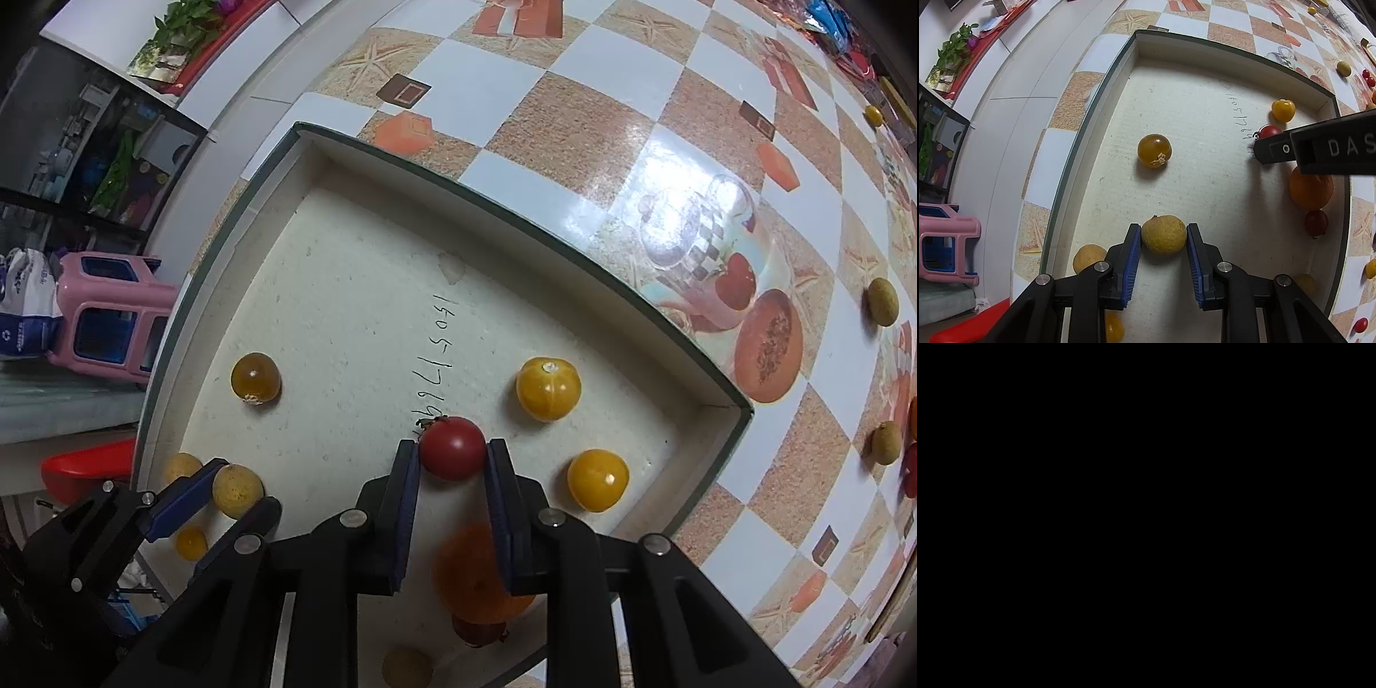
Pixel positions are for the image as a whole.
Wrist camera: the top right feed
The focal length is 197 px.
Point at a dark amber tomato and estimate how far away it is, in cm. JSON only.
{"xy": [1154, 151], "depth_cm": 12.5}
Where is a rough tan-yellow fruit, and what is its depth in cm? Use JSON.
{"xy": [1164, 234], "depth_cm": 10.6}
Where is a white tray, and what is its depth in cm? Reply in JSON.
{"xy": [1130, 53], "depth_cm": 14.8}
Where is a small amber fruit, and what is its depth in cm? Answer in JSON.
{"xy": [1114, 328], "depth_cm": 10.3}
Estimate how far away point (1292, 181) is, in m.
0.126
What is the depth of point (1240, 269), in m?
0.072
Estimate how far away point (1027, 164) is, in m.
0.743
